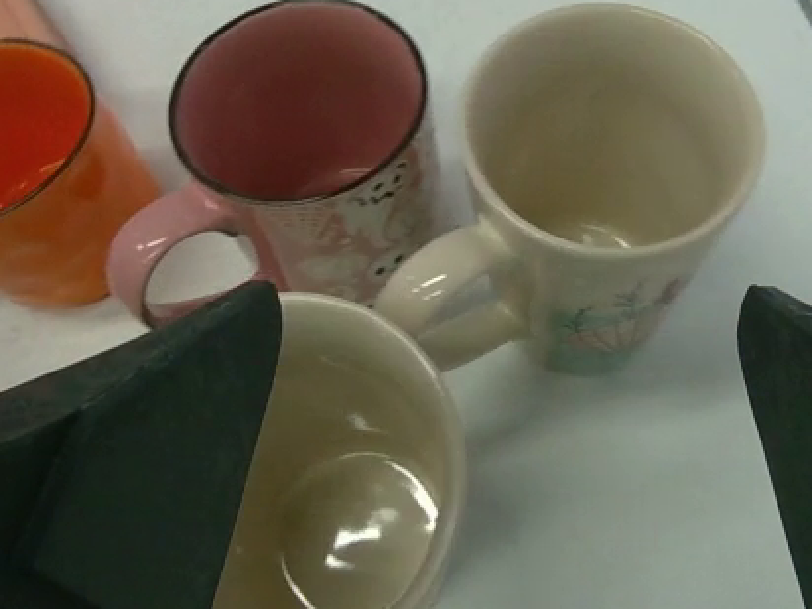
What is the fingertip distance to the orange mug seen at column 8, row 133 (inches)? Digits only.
11.2

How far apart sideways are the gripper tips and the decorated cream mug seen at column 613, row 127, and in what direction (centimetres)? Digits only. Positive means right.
+3.7

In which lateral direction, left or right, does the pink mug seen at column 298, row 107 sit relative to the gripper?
left

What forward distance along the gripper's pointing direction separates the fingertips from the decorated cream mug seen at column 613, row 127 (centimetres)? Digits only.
13.1

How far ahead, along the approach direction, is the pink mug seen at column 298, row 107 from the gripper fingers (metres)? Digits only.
0.154

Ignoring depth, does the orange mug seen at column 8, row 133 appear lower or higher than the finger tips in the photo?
higher

